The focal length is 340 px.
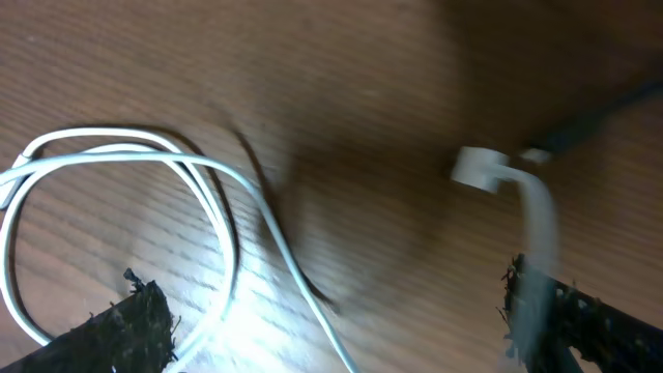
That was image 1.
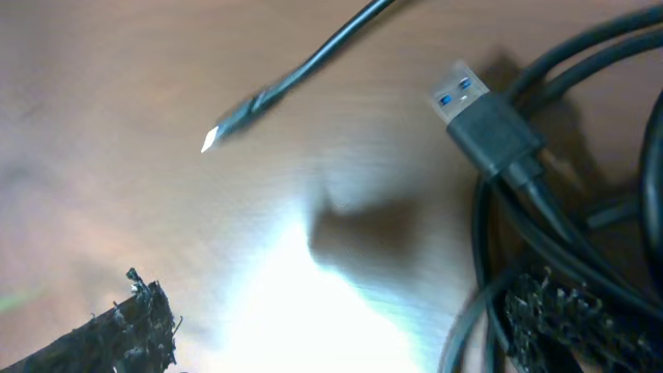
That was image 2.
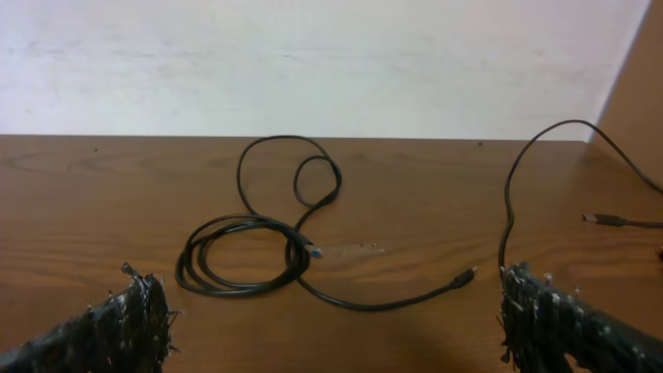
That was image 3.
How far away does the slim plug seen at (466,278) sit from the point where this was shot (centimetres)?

approximately 32.5 cm

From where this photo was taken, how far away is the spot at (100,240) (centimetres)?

approximately 35.8 cm

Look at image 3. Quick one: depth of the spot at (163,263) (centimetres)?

approximately 33.3 cm

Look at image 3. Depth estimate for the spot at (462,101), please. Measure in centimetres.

approximately 59.7 cm

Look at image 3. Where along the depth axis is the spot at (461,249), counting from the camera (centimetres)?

approximately 36.4 cm

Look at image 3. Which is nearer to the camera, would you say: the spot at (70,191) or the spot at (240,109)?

the spot at (70,191)

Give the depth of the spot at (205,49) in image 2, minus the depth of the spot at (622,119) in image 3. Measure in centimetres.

-43.4 cm

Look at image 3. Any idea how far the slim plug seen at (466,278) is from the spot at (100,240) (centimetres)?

approximately 38.1 cm

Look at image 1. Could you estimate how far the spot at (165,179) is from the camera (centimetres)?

approximately 14.5 cm

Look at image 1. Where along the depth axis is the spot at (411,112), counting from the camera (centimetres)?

approximately 13.9 cm

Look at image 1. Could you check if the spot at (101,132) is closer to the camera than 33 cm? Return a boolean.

true

